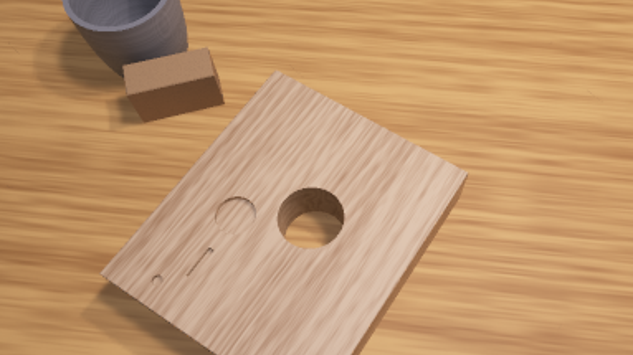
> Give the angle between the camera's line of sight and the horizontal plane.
Around 61 deg
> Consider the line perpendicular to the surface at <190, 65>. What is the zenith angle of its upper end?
Around 0 deg
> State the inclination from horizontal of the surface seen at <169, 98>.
Around 90 deg
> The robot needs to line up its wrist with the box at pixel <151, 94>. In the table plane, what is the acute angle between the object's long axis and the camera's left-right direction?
Around 14 deg
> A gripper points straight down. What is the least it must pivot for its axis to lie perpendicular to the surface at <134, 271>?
Around 0 deg
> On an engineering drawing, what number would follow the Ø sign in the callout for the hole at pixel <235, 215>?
Around 1.1 in
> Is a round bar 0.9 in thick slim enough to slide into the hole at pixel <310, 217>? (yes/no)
Yes
